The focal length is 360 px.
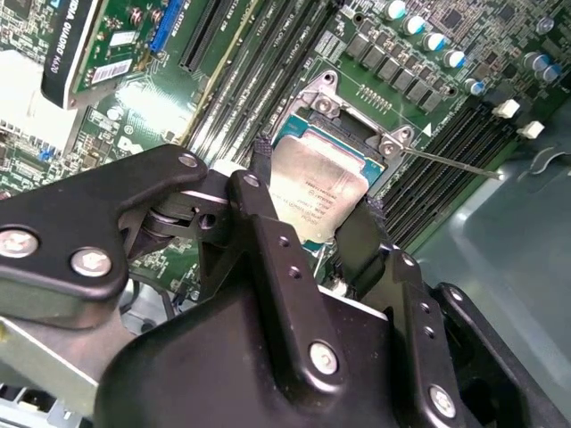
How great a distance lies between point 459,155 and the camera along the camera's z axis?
0.212 m

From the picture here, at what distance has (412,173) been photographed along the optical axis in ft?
0.712

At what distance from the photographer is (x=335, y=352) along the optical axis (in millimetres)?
63

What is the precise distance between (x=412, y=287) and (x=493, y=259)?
0.122 meters

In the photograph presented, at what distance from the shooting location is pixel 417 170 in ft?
0.706

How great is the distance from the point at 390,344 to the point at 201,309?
0.047 meters

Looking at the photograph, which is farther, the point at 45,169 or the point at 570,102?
the point at 45,169

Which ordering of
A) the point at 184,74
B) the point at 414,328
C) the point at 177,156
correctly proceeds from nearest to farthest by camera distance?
1. the point at 414,328
2. the point at 177,156
3. the point at 184,74

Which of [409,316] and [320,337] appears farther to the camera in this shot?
[409,316]

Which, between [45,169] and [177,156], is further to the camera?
[45,169]

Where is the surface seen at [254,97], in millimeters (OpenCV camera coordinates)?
(-16, -64, 197)

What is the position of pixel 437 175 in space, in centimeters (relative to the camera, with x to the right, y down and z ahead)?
(9.5, -2.3, 21.8)

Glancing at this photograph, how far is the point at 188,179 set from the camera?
0.099 meters

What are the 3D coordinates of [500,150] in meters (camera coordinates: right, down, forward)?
(0.128, -0.037, 0.207)

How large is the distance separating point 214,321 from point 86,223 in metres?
0.031

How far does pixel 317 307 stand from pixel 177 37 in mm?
170

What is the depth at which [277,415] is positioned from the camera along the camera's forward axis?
0.056 m

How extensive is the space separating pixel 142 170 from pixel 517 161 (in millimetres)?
217

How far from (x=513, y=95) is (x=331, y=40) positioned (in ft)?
0.350

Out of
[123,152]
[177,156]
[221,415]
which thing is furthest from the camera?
[123,152]

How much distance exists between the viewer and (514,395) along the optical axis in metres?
0.084

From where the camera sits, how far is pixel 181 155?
0.105 meters

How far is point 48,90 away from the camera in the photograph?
0.434ft
